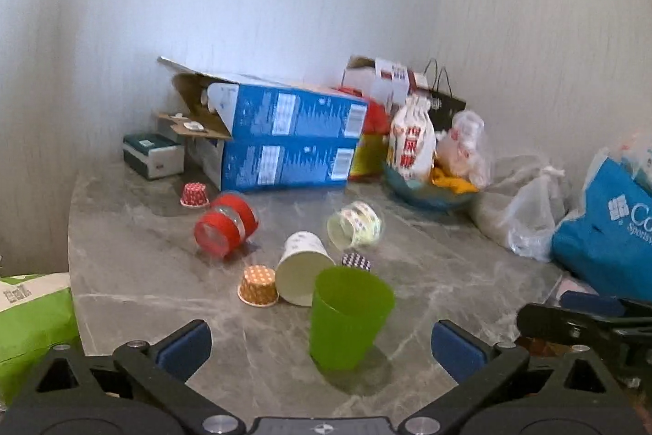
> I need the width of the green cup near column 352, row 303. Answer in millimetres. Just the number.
62
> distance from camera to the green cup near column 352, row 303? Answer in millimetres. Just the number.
324
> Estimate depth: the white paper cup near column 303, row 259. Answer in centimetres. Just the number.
36.7
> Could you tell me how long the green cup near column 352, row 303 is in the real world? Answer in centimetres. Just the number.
9.7
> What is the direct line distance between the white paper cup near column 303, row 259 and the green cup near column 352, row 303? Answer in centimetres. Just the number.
7.5
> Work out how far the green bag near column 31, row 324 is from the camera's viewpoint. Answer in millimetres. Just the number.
326
